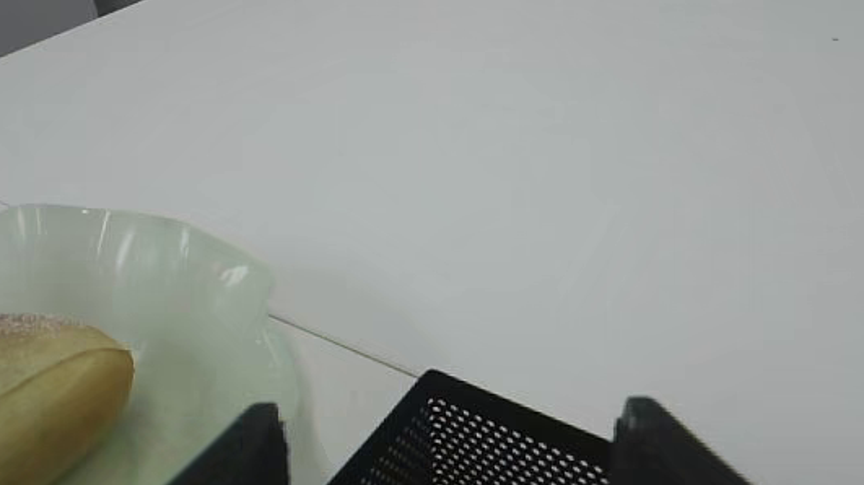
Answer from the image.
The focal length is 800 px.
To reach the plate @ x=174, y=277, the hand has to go left.
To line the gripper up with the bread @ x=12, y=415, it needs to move 138 millimeters left.
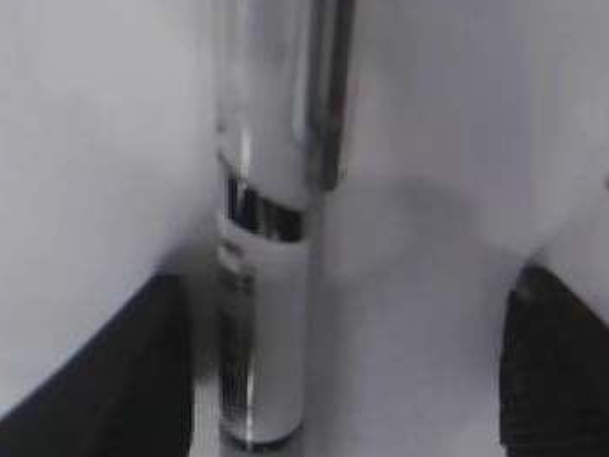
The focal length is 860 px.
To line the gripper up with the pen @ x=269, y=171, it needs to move 9 millimeters left.
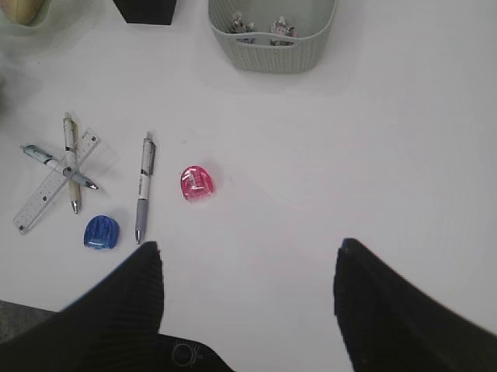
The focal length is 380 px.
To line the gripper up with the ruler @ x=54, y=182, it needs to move 239 millimeters left.
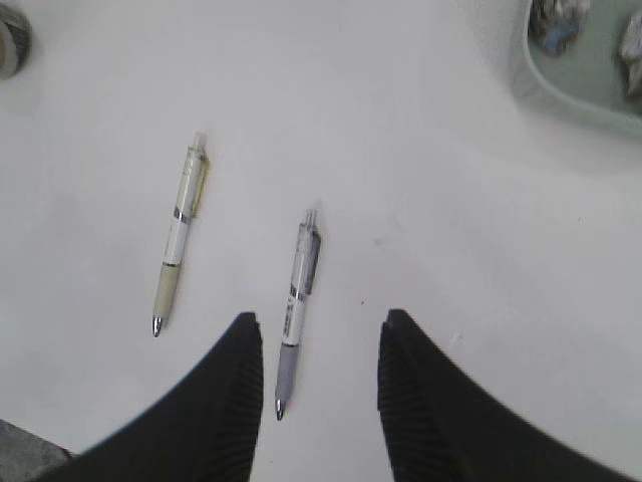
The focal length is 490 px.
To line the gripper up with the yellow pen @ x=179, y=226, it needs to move 94 millimeters left.
